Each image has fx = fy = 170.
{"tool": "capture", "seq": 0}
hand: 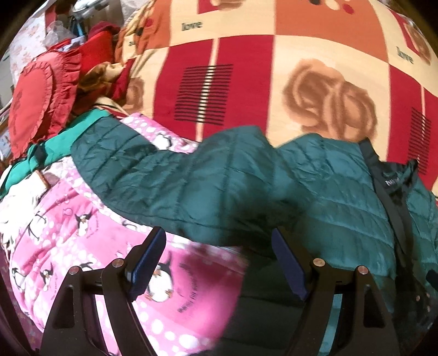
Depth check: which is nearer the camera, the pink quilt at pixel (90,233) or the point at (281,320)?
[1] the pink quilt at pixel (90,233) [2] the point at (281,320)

[2]

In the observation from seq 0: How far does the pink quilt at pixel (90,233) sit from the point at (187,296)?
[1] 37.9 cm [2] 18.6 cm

[2]

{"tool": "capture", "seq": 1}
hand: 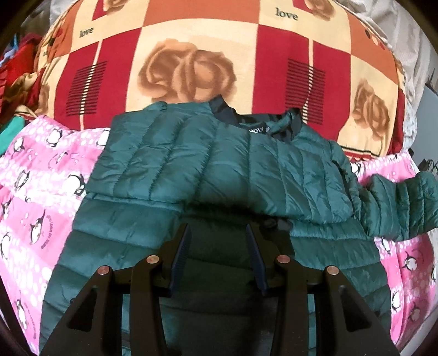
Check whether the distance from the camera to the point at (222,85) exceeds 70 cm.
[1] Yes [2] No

[2]

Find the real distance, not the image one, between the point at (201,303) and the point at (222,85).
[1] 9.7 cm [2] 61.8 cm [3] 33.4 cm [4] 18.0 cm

[3]

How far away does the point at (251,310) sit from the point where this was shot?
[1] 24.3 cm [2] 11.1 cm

[2]

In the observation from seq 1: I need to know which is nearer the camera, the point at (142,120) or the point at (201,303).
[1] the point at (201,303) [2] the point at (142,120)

[1]

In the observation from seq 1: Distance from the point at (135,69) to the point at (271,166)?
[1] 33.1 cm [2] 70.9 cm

[1]

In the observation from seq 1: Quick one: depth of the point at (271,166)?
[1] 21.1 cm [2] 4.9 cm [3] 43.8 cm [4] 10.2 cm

[1]

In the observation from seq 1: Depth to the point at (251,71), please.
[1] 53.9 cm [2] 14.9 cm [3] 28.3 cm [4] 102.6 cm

[3]

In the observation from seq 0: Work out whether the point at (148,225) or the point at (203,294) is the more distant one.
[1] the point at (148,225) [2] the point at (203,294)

[1]

